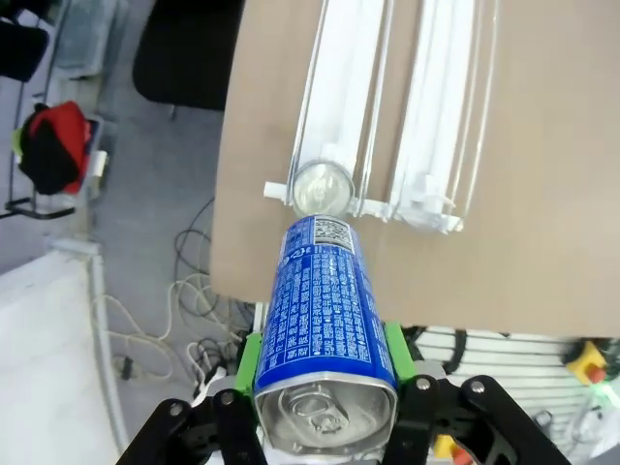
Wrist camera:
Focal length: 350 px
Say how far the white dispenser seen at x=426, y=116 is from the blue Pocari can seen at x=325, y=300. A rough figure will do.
about 33 cm
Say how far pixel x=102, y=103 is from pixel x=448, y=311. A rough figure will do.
about 155 cm
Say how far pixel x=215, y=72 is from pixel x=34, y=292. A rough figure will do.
about 110 cm
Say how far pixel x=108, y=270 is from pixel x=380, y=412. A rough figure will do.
about 167 cm
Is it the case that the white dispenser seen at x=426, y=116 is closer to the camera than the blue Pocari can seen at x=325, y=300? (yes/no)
no
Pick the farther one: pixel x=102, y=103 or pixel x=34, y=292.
pixel x=102, y=103
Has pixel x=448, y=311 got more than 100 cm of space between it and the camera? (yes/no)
no
